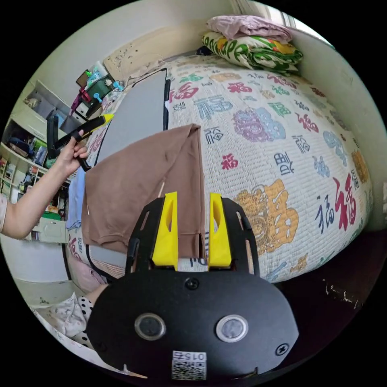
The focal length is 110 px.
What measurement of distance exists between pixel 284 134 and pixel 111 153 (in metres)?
0.993

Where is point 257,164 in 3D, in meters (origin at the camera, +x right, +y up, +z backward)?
(0.236, 0.122, -0.372)

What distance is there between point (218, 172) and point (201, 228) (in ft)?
0.689

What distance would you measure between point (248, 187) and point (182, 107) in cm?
58.2

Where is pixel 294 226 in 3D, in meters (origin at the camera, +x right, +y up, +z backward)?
(0.354, -0.099, -0.302)

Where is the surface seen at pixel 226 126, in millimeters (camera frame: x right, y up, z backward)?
(147, 315, -436)

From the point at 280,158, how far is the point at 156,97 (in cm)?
91.6

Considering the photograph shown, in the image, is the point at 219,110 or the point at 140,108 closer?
the point at 219,110

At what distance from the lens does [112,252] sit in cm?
42.8

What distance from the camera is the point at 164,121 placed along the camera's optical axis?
0.521 metres

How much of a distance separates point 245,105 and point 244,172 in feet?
1.359

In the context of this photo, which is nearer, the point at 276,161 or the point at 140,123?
the point at 276,161

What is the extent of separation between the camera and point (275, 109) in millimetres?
410

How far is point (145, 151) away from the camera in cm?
47.1

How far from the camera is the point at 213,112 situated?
0.473 m

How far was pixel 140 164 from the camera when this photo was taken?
1.520 feet

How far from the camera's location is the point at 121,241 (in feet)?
1.345

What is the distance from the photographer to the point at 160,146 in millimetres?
463

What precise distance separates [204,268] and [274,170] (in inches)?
16.89

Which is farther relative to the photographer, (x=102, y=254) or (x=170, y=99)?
(x=170, y=99)

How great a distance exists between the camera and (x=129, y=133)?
1.936 feet
